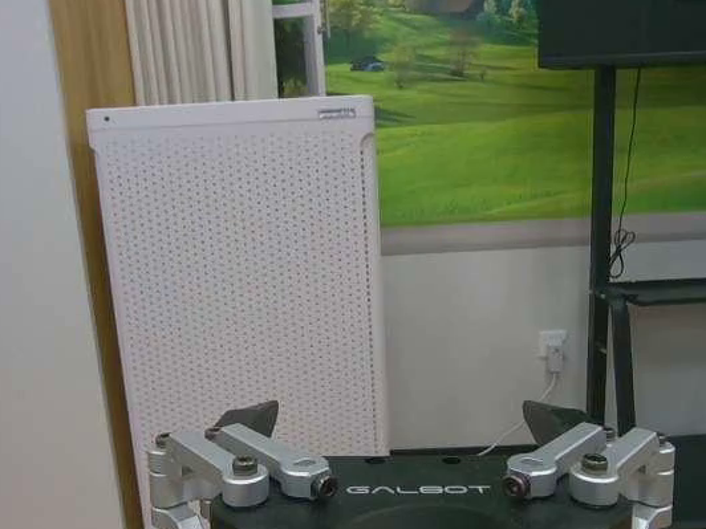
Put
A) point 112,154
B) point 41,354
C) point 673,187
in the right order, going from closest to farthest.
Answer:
point 112,154 → point 41,354 → point 673,187

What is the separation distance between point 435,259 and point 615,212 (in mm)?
541

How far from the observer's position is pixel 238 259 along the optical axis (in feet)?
3.464

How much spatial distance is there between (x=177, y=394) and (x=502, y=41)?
1244mm

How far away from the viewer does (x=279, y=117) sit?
1.014 metres

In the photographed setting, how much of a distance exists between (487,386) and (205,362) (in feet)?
2.968

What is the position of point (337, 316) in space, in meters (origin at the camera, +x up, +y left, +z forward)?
(-0.106, 0.031, 1.059)

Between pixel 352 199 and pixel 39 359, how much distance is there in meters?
0.760

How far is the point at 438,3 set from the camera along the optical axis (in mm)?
1457

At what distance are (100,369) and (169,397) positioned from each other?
0.167 meters

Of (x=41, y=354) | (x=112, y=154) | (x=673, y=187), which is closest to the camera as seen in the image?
(x=112, y=154)

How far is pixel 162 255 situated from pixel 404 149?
763 mm

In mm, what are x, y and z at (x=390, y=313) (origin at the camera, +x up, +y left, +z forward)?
(-150, -115, 1571)

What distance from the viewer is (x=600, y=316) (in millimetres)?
1400

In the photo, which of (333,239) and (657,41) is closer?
(333,239)

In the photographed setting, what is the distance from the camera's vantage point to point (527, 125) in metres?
1.484

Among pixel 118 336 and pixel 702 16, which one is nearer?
pixel 118 336

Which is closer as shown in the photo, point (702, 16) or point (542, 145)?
point (702, 16)

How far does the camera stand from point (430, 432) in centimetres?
163.0

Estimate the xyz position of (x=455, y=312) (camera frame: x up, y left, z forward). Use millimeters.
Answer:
(-147, -313, 1571)

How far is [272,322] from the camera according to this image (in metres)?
1.069

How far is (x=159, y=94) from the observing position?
137.7 cm

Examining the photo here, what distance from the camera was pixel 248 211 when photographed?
104.2 cm
